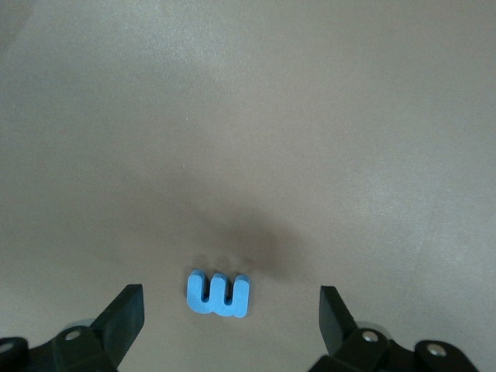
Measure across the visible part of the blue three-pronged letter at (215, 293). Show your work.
Physical size ≈ 3.6 cm
Edge pixels: (187, 290), (248, 297)
Size in the image = √((248 − 187)² + (297 − 290)²) = 61 px
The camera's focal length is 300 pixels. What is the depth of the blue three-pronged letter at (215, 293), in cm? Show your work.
Distance = focal length × physical size / size in the image = 300 × 3.6 / 61 = 17.7 cm
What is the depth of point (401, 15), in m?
0.16
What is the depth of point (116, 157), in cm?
17.4
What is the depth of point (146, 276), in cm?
18.3
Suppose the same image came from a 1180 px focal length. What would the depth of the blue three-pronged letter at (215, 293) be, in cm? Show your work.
Distance = focal length × physical size / size in the image = 1180 × 3.6 / 61 = 69.6 cm
